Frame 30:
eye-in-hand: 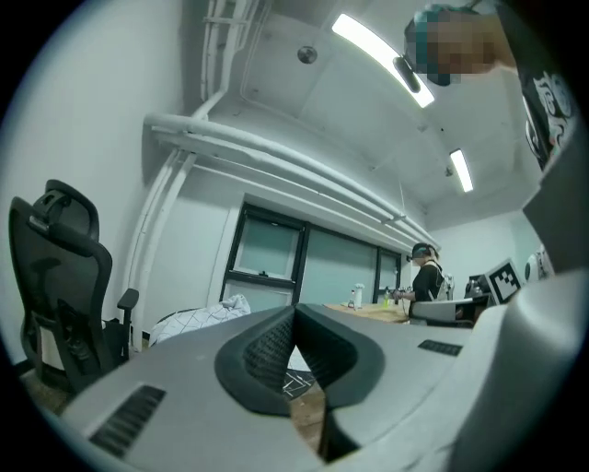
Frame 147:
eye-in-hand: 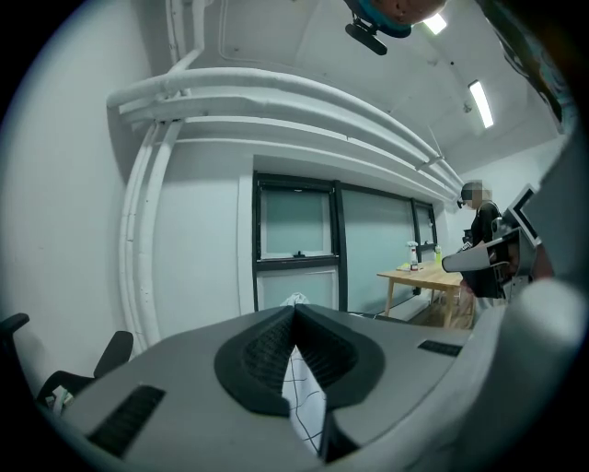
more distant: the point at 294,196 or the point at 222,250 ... the point at 294,196
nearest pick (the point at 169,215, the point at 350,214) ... the point at 169,215
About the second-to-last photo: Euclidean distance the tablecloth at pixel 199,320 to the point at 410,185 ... 4.0 meters
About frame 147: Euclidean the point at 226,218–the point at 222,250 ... 0.2 meters
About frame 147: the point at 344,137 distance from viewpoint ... 1.1 meters
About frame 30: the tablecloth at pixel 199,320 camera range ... 0.5 meters
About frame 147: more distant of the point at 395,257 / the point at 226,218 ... the point at 395,257
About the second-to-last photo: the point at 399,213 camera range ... 1.6 meters
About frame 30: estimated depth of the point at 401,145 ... 1.7 meters
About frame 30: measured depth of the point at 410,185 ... 2.5 meters
